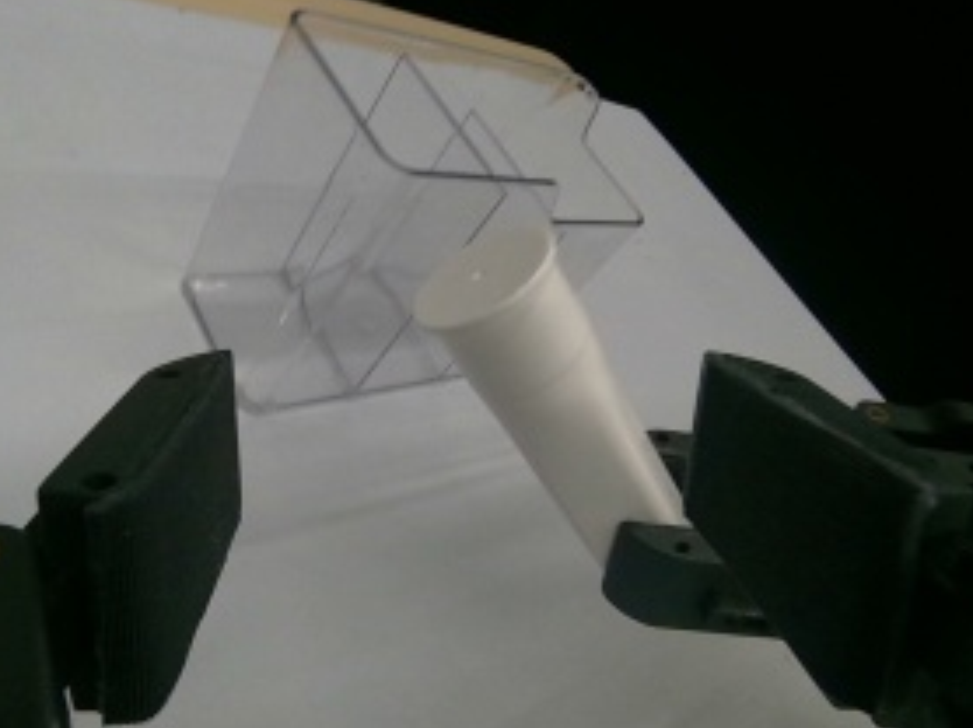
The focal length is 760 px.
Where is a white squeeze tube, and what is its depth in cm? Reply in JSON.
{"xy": [502, 309], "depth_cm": 12.9}
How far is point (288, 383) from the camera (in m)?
0.240
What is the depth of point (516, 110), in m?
0.266
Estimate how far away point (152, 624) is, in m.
0.072
